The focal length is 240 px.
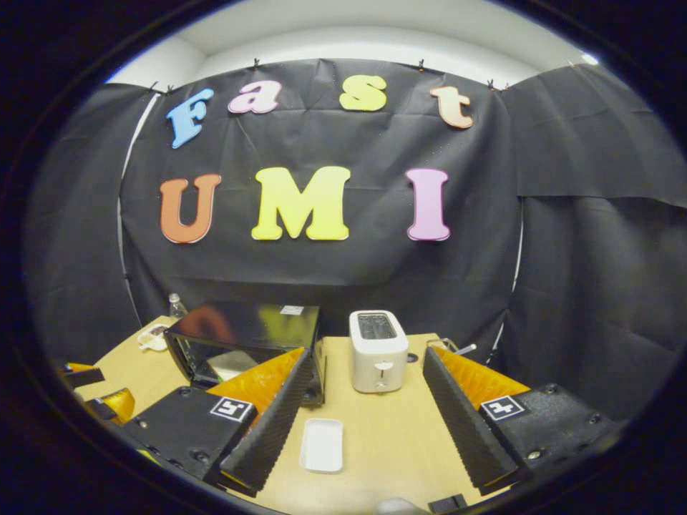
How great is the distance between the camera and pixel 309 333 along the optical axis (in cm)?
44.3

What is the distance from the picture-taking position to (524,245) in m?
0.753

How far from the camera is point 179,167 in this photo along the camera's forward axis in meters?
0.665

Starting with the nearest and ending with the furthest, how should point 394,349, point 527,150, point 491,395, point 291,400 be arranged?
point 491,395 < point 291,400 < point 394,349 < point 527,150

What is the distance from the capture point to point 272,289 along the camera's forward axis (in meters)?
0.829

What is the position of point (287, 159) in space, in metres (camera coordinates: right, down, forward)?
(-0.217, -0.422, 0.785)

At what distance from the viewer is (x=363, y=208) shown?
0.810 m

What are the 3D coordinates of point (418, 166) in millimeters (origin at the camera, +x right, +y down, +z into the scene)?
(279, -393, 775)

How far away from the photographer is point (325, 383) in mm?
503

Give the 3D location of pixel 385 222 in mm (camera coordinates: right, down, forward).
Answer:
(149, -145, 808)

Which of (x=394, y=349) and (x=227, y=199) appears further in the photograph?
(x=227, y=199)

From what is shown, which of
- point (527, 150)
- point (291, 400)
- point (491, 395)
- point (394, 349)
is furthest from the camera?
point (527, 150)

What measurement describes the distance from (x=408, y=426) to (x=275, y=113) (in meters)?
1.221

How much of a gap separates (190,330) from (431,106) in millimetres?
1178

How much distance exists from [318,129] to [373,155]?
24.7 cm

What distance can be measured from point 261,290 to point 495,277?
3.130 ft

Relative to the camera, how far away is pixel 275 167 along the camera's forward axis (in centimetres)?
78.8

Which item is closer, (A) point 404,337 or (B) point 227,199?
(A) point 404,337

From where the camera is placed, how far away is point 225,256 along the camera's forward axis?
793 millimetres

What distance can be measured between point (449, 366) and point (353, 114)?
95.9 cm

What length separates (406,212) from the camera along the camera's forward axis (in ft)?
2.619

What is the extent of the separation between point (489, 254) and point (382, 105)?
824 millimetres
